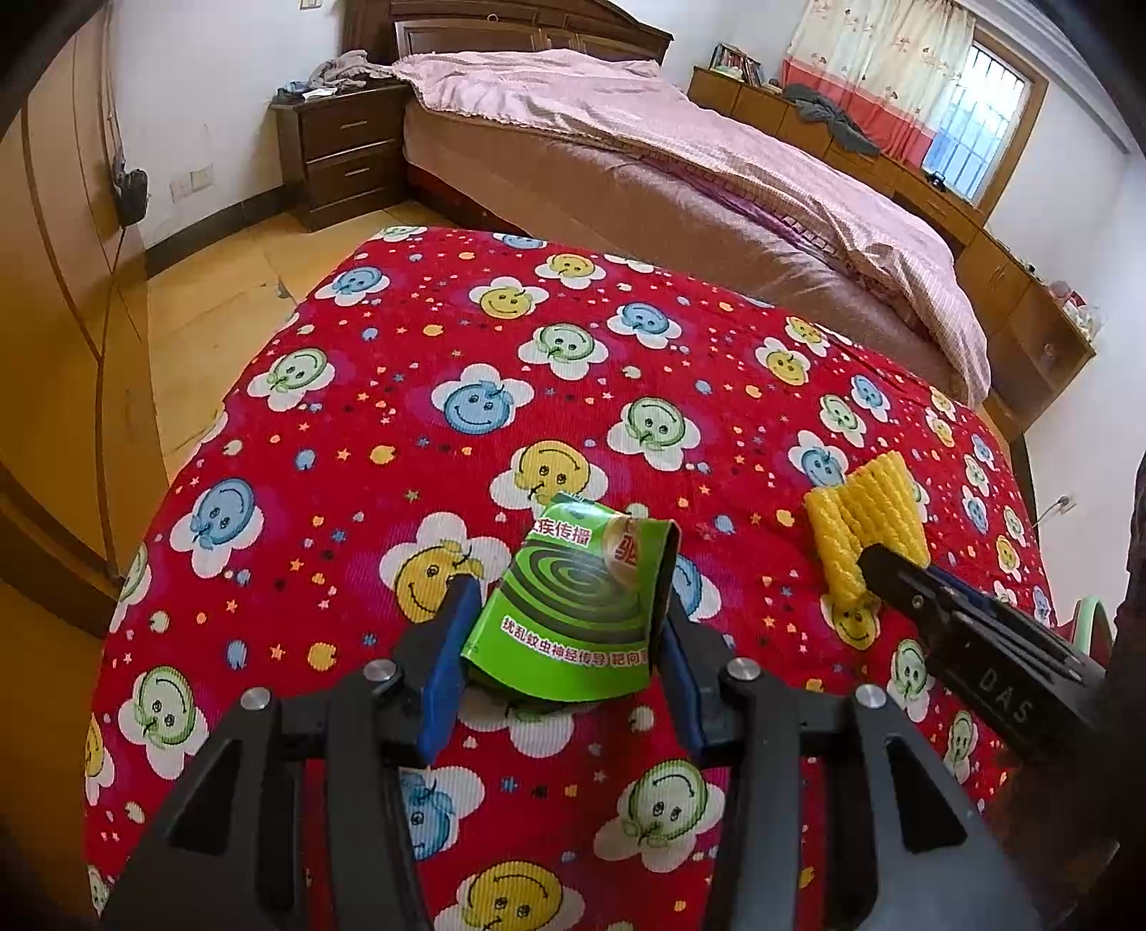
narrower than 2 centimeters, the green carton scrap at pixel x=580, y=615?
no
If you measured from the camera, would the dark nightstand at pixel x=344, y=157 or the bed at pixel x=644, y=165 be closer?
the bed
